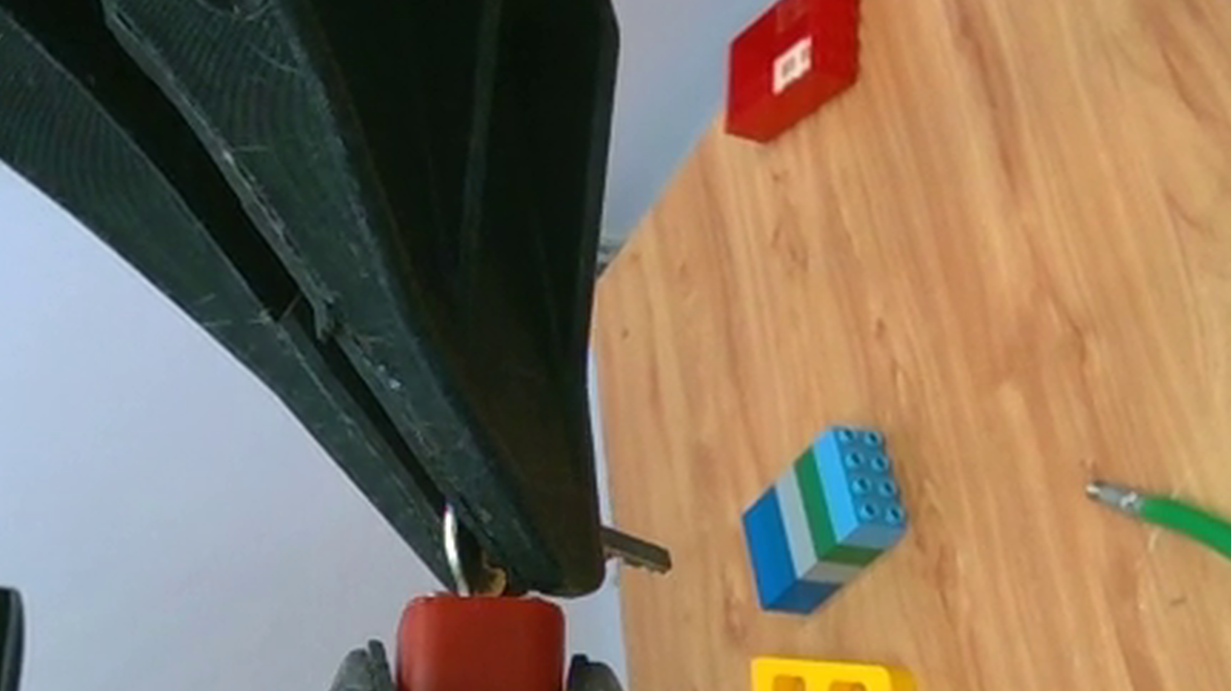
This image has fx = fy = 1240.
**length the red box please
Tell me briefly.**
Maybe 4.1 inches.

**How wide do my fingers need to spread to hold the blue-and-green brick block? Answer in a sentence.**
It's about 2.7 inches across.

**How long do you think the blue-and-green brick block is? Tell me briefly.**
Estimated 4.0 inches.

**What's the depth of the blue-and-green brick block in this frame? Tell me briefly.**
25.9 inches or so.

